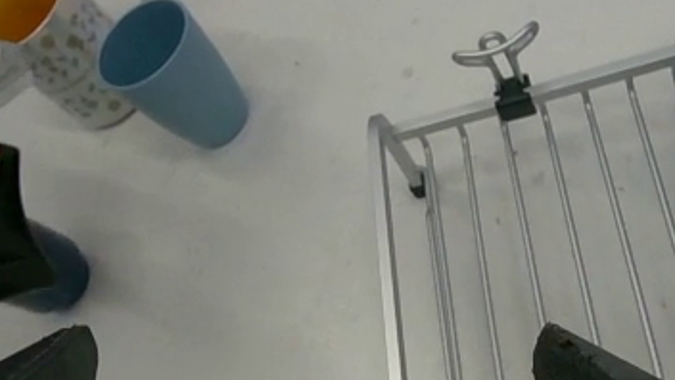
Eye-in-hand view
**Question:** If the light blue cup were slid straight up to the top edge of the photo, would it still be in the left half?
**Answer:** Yes

**Question:** Which side border of the image, right or left, has more space between it and the dish rack located at <558, 200>?
**Answer:** Left

**Question:** To centre the dish rack located at <558, 200>, which direction would be counterproductive to pan, left or right?
**Answer:** Left

**Question:** From the viewpoint of someone looking back toward the camera, is the light blue cup on their left or right?
**Answer:** Right

